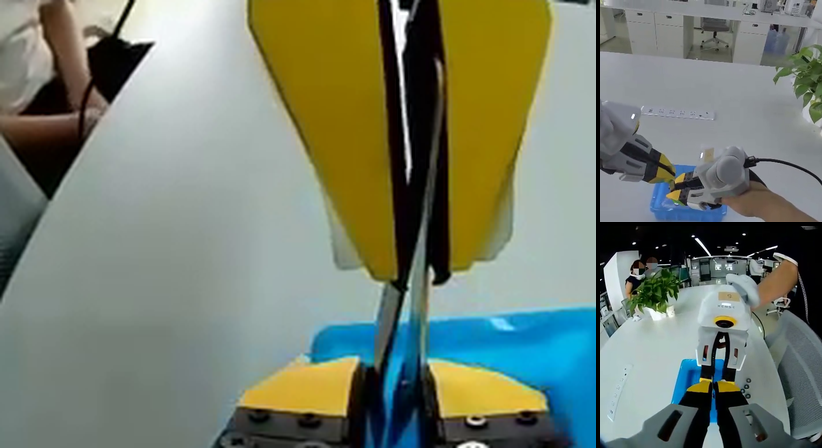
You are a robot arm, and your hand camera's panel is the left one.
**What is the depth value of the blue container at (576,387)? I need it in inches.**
The depth is 7.1 in.

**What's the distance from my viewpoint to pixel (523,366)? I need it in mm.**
I'd estimate 188 mm.

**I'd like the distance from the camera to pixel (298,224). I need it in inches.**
11.5 in, roughly.

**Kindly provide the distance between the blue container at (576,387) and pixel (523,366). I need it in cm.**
Somewhere around 2.7 cm.

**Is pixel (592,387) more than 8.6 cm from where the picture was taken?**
yep

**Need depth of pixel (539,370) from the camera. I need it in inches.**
I'd estimate 7.5 in.

